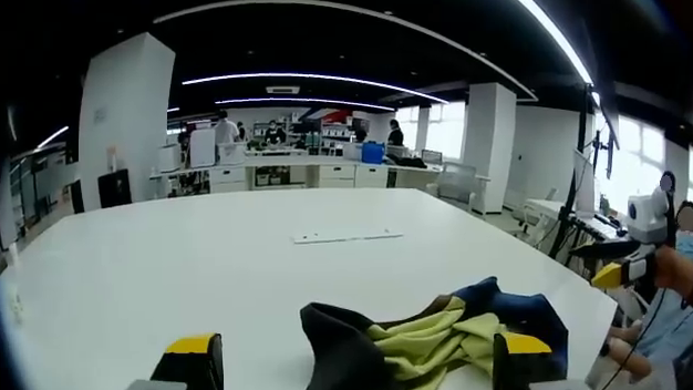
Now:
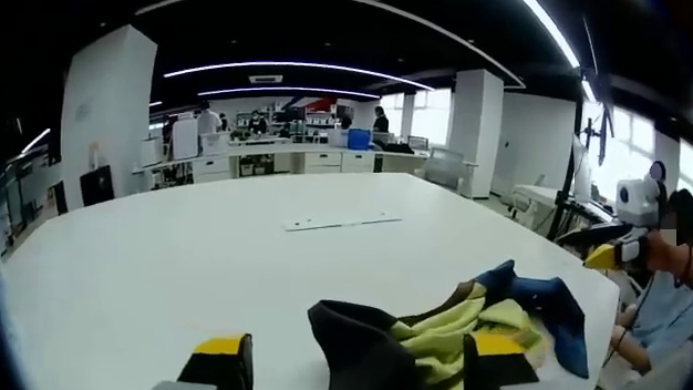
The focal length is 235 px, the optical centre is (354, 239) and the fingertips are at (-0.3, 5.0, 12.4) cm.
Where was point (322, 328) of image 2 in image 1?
[310, 324]
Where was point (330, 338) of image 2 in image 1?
[316, 333]
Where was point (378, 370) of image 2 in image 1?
[351, 362]
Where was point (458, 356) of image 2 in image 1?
[429, 358]
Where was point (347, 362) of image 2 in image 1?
[328, 355]
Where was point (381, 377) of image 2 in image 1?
[353, 367]
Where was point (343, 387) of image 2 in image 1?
[323, 375]
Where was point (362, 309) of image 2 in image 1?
[345, 312]
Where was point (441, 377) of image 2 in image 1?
[409, 375]
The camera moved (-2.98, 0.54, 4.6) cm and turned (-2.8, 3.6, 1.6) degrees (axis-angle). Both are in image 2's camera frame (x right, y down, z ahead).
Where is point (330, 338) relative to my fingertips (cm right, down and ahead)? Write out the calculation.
Same point in image 1: (316, 333)
Lens distortion: small
Corrected for the turn = (316, 333) rotated by (2.8, -3.6, -1.6) degrees = (304, 322)
Shift in x = 304 - 330 = -26 px
Pixels from centre = 304 - 354 = -50 px
Depth = (focal length * move right - pixels from centre * move ahead) / shift = (235 * (-2.98) - (-50) * 4.6) / (-26) = (-700.3 - (-230)) / (-26) = -470.3 / (-26) = 18.1 cm
Right of the camera: about -2.0 cm
Down from the camera: about 8.2 cm
Offset = (right, down, depth) - fingertips = (-2.0, 8.2, 18.1) - (-0.3, 5.0, 12.4) = (-1.7, 3.2, 5.7) cm
Is that point where the fingertips would close? no
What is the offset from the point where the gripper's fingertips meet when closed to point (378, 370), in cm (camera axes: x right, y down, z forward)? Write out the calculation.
Same point in image 1: (351, 362)
Lens distortion: large, but it has little effect on this depth
Corrected for the turn = (351, 362) rotated by (2.8, -3.6, -1.6) degrees = (340, 348)
Shift in x = 340 - 378 = -38 px
Pixels from centre = 340 - 354 = -14 px
Depth = (focal length * move right - pixels from centre * move ahead) / shift = (235 * (-2.98) - (-14) * 4.6) / (-38) = (-700.3 - (-64.4)) / (-38) = -635.9 / (-38) = 16.7 cm
Right of the camera: about 1.9 cm
Down from the camera: about 10.5 cm
Offset = (right, down, depth) - fingertips = (1.9, 10.5, 16.7) - (-0.3, 5.0, 12.4) = (2.2, 5.5, 4.3) cm
Is that point where the fingertips would close? no
